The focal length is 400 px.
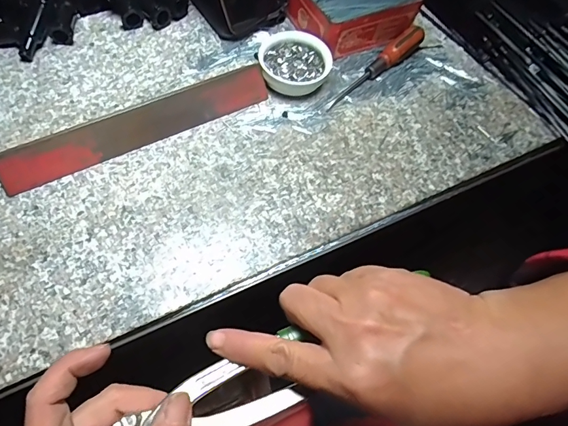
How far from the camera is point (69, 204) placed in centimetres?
33.1

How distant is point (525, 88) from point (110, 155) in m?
0.44

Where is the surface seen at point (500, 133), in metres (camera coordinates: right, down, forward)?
(0.216, -0.080, 0.445)

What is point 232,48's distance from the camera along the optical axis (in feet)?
1.46

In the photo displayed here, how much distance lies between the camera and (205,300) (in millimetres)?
316

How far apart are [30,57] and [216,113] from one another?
207 millimetres

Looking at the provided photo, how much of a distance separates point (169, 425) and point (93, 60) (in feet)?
1.24

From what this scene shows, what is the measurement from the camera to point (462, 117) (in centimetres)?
44.9

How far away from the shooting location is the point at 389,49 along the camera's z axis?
45.2cm

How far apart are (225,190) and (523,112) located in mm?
329

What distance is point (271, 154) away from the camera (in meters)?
0.39

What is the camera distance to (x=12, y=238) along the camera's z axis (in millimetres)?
308

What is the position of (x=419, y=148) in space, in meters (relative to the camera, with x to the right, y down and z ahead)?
(0.129, -0.063, 0.419)

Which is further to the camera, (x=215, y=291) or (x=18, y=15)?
(x=18, y=15)

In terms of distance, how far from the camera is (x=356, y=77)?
0.45 meters

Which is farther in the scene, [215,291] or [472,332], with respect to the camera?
[215,291]

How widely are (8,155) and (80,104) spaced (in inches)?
3.62

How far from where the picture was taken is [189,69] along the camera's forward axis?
42.4 centimetres

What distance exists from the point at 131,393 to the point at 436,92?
16.29 inches

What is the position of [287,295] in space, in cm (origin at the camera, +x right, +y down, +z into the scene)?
(0.1, 4.6, 22.6)

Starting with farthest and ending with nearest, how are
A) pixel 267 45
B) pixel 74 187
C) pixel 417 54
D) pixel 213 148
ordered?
pixel 417 54 > pixel 267 45 > pixel 213 148 > pixel 74 187

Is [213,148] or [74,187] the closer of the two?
[74,187]

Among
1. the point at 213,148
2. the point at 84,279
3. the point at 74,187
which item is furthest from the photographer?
the point at 213,148
